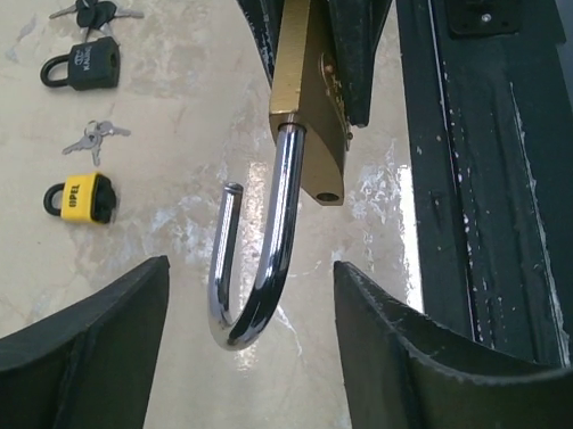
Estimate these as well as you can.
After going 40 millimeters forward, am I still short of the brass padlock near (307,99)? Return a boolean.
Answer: False
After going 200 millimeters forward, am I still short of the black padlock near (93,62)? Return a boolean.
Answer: True
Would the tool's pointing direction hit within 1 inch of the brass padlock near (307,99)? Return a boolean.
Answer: False
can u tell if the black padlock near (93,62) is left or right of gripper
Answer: Left.
